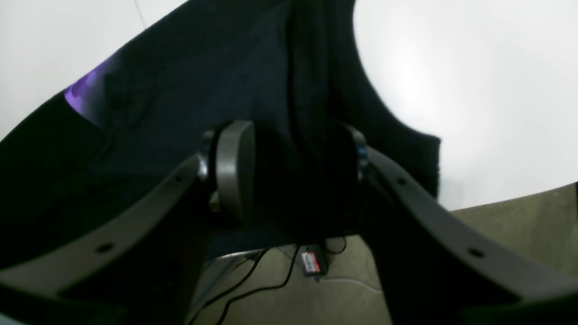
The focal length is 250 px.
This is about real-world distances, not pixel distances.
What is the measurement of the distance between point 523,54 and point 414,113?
0.224ft

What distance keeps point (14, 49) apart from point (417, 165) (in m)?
0.408

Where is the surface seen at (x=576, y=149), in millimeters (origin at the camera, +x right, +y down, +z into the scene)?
(177, -8, 149)

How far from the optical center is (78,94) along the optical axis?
0.198 meters

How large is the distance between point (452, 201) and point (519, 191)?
40 millimetres

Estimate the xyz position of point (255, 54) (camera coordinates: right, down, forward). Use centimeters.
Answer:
(-2.2, -7.0, 16.0)

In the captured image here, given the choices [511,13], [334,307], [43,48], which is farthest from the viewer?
[334,307]

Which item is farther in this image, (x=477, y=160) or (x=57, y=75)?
(x=57, y=75)

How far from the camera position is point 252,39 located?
160 millimetres

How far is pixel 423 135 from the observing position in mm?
169

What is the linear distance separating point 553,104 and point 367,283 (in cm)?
97.6

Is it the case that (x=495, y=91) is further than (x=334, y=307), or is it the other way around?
(x=334, y=307)

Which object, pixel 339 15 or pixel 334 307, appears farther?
pixel 334 307

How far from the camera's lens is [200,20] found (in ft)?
0.550

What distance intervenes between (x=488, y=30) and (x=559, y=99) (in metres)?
0.060

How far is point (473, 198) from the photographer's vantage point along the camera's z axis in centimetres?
16.9

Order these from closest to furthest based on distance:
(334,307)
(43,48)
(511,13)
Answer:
1. (511,13)
2. (43,48)
3. (334,307)

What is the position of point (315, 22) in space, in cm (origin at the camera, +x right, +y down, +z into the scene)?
(1.6, -8.7, 15.3)

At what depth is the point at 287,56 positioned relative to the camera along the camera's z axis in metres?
0.153

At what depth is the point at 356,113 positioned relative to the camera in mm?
156

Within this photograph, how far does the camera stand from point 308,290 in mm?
1014

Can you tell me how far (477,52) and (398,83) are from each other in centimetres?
4.8

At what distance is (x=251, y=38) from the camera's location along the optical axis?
6.30 inches
